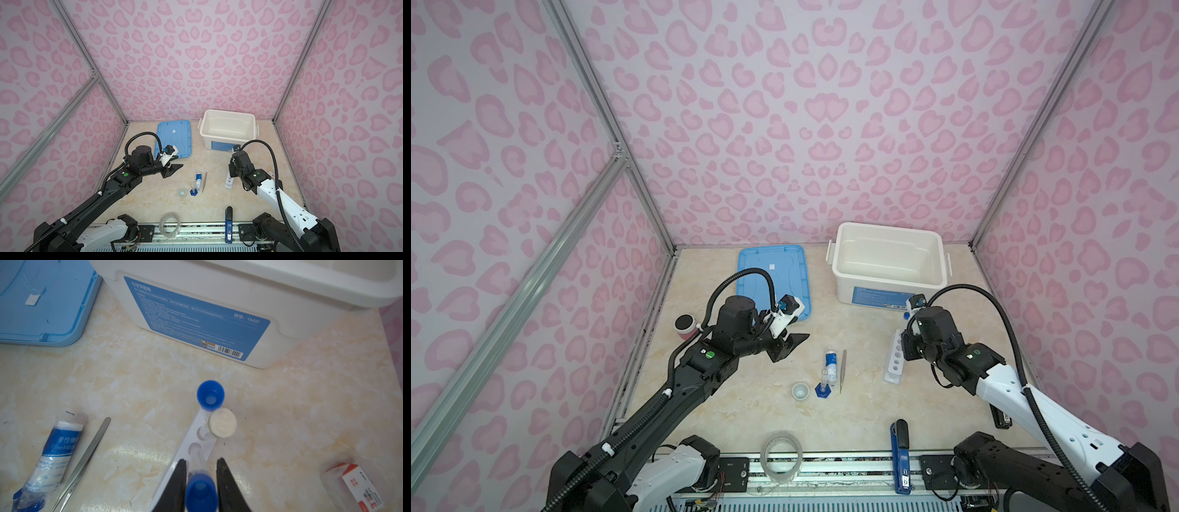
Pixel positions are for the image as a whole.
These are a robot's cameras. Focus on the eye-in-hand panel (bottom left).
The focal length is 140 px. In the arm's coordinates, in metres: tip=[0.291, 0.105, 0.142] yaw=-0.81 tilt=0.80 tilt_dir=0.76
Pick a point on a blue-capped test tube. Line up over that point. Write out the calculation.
Blue-capped test tube: pixel (210, 393)
Where the gripper would land: (198, 467)
Offset right in the picture: about 0.006 m
Offset up in the picture: about 0.038 m
Picture right, in the arm's axes = (cos(yaw), sin(yaw)) = (cos(-0.81), sin(-0.81)) = (0.689, -0.724)
Picture up, in the arm's axes = (-sin(yaw), cos(yaw)) = (0.724, 0.689)
Move = offset right * picture right + offset up * picture up = 0.006 * (0.689, -0.724) + 0.038 * (0.724, 0.689) = (0.032, 0.022) m
Target = tip + move = (0.291, 0.105) + (0.032, 0.022) = (0.323, 0.127) m
Distance to move = sqrt(0.032^2 + 0.022^2) = 0.039 m
Lined up before the move (within 0.02 m)? 0.039 >= 0.02, so no
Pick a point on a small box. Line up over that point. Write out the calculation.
Small box: pixel (357, 484)
Where the gripper would land: (198, 467)
Offset right in the picture: about 0.217 m
Offset up in the picture: about -0.041 m
Picture right, in the arm's axes = (cos(yaw), sin(yaw)) = (cos(-0.81), sin(-0.81)) = (0.689, -0.724)
Picture up, in the arm's axes = (-sin(yaw), cos(yaw)) = (0.724, 0.689)
Move = offset right * picture right + offset up * picture up = 0.217 * (0.689, -0.724) + (-0.041) * (0.724, 0.689) = (0.120, -0.185) m
Target = tip + move = (0.291, 0.105) + (0.120, -0.185) = (0.411, -0.080) m
Distance to move = sqrt(0.120^2 + (-0.185)^2) = 0.221 m
Lined up before the move (within 0.02 m)? 0.221 >= 0.02, so no
